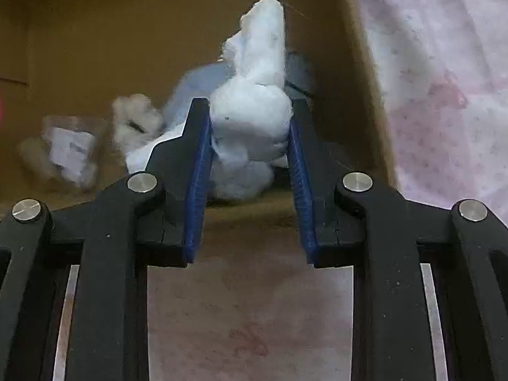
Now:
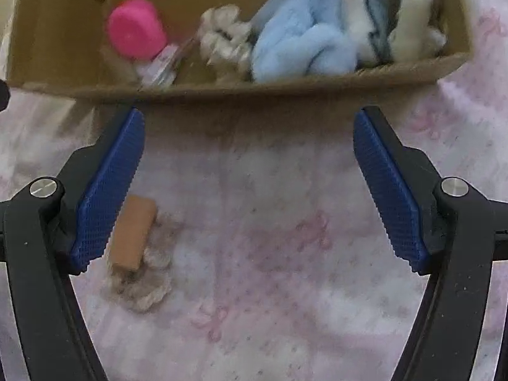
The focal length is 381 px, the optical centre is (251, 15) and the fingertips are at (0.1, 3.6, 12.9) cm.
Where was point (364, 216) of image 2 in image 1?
[299, 329]
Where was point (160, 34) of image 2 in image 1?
[78, 124]
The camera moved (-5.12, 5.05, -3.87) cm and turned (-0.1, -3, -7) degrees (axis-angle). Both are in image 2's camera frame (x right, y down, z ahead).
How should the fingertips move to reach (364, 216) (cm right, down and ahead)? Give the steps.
Match in image 1: (299, 329)
Lens distortion: too large to triangulate
Depth by eye ≈ 18.4 cm
Right of the camera ≈ 6.3 cm
Down from the camera ≈ 11.2 cm
Offset = (right, down, depth) − fingertips = (6.3, 11.2, 18.4) − (0.1, 3.6, 12.9) = (6.2, 7.6, 5.5) cm
Is that point where the fingertips would close? no
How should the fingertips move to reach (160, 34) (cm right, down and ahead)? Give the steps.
Match in image 1: (78, 124)
Lens distortion: too large to triangulate
Depth by eye ≈ 29.0 cm
Right of the camera ≈ -7.1 cm
Down from the camera ≈ 1.5 cm
Offset = (right, down, depth) − fingertips = (-7.1, 1.5, 29.0) − (0.1, 3.6, 12.9) = (-7.2, -2.1, 16.1) cm
Is that point where the fingertips would close? no
